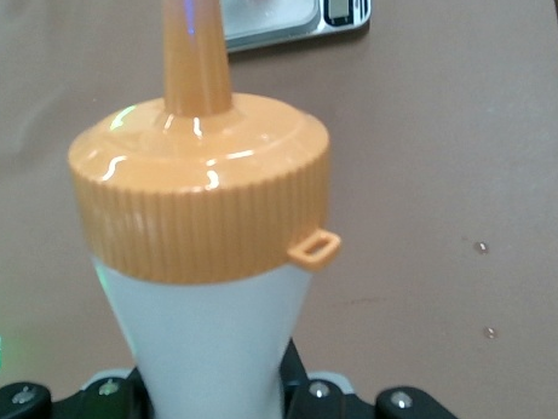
Depth-wise, pixel (156, 27) exceeds pixel (439, 142) by 163 mm.
